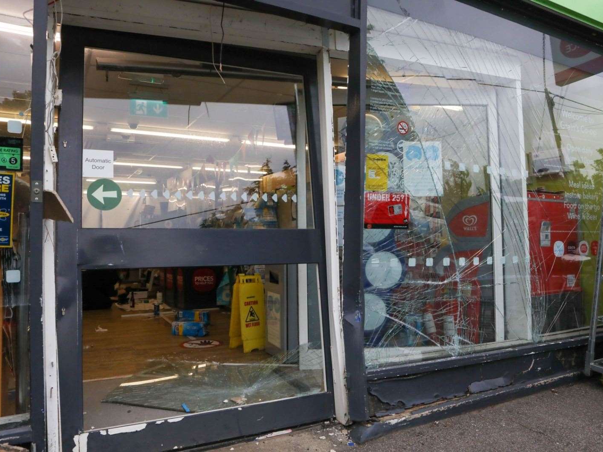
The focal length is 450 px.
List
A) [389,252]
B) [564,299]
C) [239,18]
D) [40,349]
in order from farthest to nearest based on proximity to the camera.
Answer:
[564,299]
[389,252]
[239,18]
[40,349]

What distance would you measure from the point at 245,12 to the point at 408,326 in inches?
103

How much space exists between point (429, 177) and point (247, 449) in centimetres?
252

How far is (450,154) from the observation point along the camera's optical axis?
155 inches

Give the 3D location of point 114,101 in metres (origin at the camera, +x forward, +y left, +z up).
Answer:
(2.97, 1.24, 0.83)

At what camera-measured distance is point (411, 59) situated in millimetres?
3828

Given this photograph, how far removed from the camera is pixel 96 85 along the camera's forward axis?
2.87m

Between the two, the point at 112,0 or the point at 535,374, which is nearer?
the point at 112,0

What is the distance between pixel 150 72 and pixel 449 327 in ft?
10.1

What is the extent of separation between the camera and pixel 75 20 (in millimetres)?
2584

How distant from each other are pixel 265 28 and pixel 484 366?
3.13 metres

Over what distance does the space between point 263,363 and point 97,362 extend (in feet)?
6.14

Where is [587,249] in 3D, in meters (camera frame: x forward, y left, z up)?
(4.63, -2.94, -0.24)

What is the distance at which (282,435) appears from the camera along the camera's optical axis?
2939 mm

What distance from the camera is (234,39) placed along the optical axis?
9.87 feet

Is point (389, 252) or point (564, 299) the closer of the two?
point (389, 252)

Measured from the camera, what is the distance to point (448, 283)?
3859 millimetres

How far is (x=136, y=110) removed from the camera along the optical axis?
3.08m

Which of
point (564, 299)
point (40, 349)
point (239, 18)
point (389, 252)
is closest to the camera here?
point (40, 349)

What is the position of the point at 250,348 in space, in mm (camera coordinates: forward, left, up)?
(4857, 556, -1325)

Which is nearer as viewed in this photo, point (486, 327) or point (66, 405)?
point (66, 405)

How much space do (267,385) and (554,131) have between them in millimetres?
3713

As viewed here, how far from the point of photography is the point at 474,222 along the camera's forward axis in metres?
4.04
